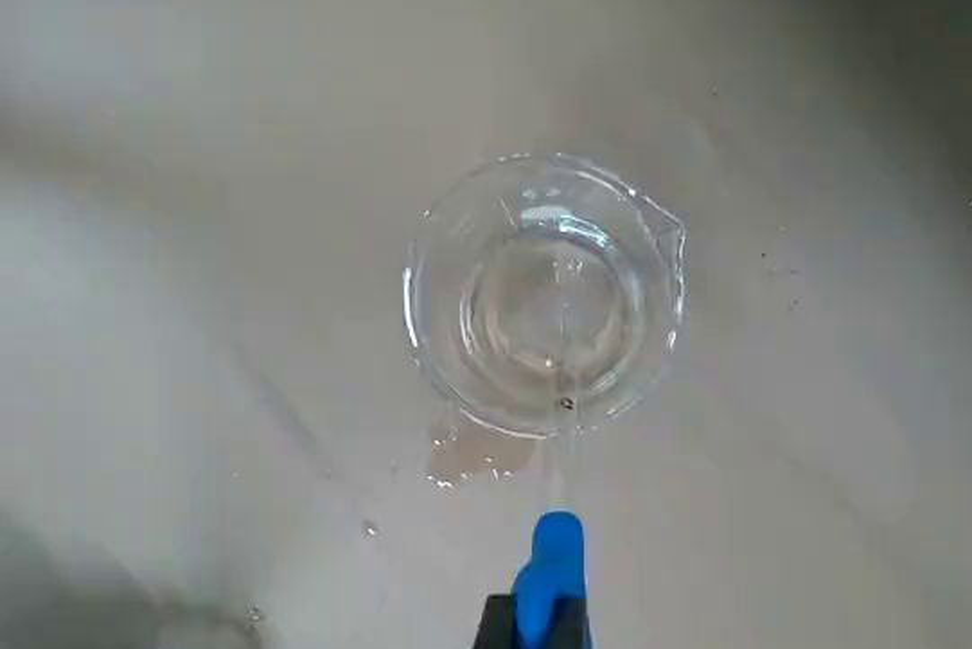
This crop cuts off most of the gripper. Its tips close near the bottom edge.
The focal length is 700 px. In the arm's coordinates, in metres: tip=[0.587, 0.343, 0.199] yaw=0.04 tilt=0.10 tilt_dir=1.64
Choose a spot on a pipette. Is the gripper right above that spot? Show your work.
Pipette: pixel (563, 466)
Going straight down, the gripper lands at: (563, 489)
Error right in the picture ≈ 0.000 m
Error up in the picture ≈ 0.012 m
Picture right, in the arm's axes = (cos(yaw), sin(yaw)) = (cos(0.04), sin(0.04)) = (0.999, 0.040)
Picture up, in the arm's axes = (-sin(yaw), cos(yaw)) = (-0.040, 0.999)
Move = error right · picture right + error up · picture up = 0.000 · (0.999, 0.040) + 0.012 · (-0.040, 0.999) = (0.000, 0.012) m
Goal = tip + move = (0.587, 0.343) + (0.000, 0.012) = (0.587, 0.355) m
Distance to move = √(0.000² + 0.012²) = 0.012 m
Lined up (within 0.02 m)? 0.012 < 0.02, so yes
